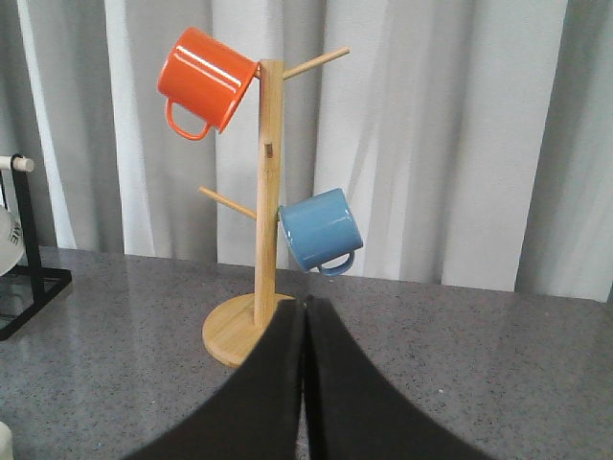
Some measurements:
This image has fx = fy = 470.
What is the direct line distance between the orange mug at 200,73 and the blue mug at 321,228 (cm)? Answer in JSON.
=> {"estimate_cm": 17.8}
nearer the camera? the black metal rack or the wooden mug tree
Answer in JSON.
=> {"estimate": "wooden mug tree"}
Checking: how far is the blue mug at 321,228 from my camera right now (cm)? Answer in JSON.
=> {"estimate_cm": 45.4}
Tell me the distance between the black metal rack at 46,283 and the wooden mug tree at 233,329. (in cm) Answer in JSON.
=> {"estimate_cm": 26.1}
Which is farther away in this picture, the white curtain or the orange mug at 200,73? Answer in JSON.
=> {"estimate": "white curtain"}
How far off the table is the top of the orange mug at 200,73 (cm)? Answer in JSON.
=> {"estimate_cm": 30.3}
